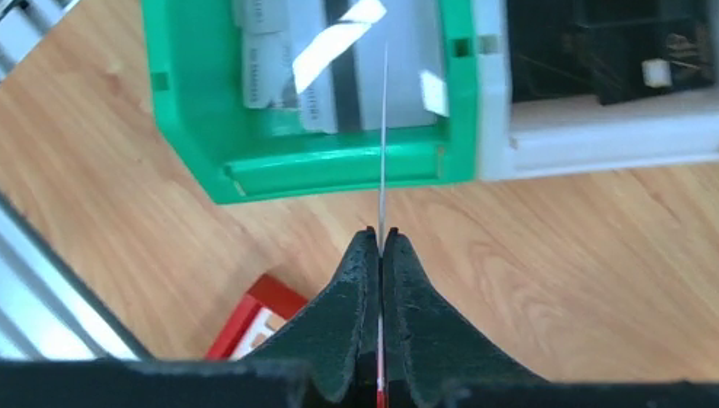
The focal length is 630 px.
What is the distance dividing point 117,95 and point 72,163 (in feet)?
0.145

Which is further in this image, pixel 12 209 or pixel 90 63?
pixel 12 209

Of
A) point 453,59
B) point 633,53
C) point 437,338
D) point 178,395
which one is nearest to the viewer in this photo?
point 178,395

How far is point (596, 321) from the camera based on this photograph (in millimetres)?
312

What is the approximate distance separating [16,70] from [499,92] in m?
0.248

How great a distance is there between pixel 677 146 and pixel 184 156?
0.669 feet

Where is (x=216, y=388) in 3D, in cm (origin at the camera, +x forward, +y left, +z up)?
(3.4, 0.8, -1.0)

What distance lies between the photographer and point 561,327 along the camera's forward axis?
315 mm

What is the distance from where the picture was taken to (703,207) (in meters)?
0.296

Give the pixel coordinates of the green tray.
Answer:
(189, 37)

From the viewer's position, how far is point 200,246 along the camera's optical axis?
1.080 ft

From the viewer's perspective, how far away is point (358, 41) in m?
0.285

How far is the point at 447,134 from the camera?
0.247 metres

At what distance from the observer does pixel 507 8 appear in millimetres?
273

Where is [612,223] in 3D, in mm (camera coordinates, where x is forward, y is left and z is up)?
(303, -124, -10)

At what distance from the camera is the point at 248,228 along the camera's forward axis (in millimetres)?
325

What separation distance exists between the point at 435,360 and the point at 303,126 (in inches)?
9.09

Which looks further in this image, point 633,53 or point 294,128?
point 294,128
